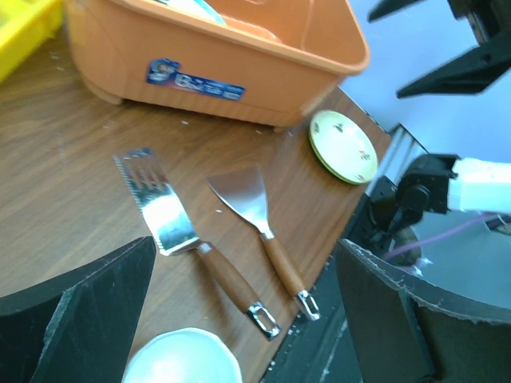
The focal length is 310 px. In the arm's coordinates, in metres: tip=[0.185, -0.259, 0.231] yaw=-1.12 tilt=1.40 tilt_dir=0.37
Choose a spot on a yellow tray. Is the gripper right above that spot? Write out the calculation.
Yellow tray: pixel (29, 21)
Where the gripper would land: (160, 316)
Gap right in the image ≈ -0.194 m
Gap up in the image ≈ 0.275 m
Image right, in the arm's axes = (cos(yaw), sin(yaw)) = (cos(-1.12), sin(-1.12)) = (0.436, -0.900)
Image up, in the arm's axes = (-sin(yaw), cos(yaw)) = (0.900, 0.436)
Move = gap right * image right + gap up * image up = -0.194 * (0.436, -0.900) + 0.275 * (0.900, 0.436) = (0.163, 0.294) m
Target = tip + move = (0.185, -0.259) + (0.163, 0.294) = (0.348, 0.035) m
Length of the move = sqrt(0.163^2 + 0.294^2) = 0.336 m
Lined up (within 0.02 m)? 0.336 >= 0.02, so no
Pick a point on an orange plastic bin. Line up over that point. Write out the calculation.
Orange plastic bin: pixel (263, 68)
Where the gripper would land: (160, 316)
Gap right in the image ≈ 0.054 m
Gap up in the image ≈ 0.258 m
Image right, in the arm's axes = (cos(yaw), sin(yaw)) = (cos(-1.12), sin(-1.12)) = (0.436, -0.900)
Image up, in the arm's axes = (-sin(yaw), cos(yaw)) = (0.900, 0.436)
Move = gap right * image right + gap up * image up = 0.054 * (0.436, -0.900) + 0.258 * (0.900, 0.436) = (0.256, 0.064) m
Target = tip + move = (0.185, -0.259) + (0.256, 0.064) = (0.441, -0.195) m
Length of the move = sqrt(0.256^2 + 0.064^2) = 0.264 m
Lined up already (within 0.02 m)? 0.264 >= 0.02, so no
